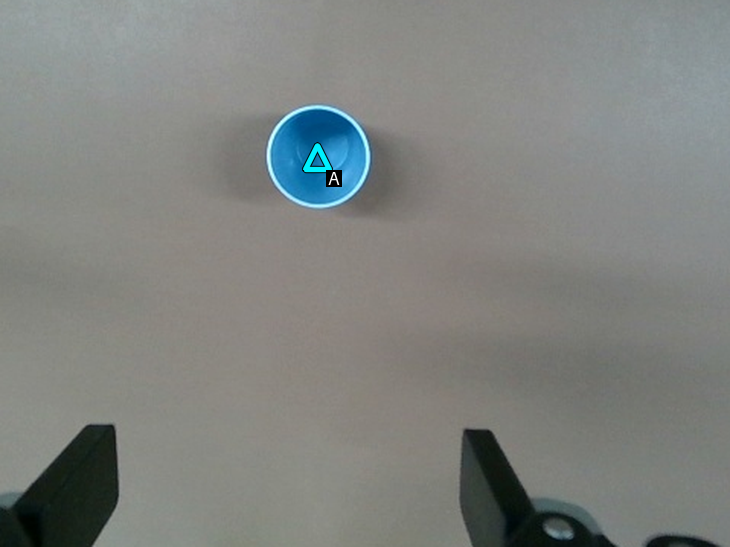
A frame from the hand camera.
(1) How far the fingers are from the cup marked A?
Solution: about 40.9 cm
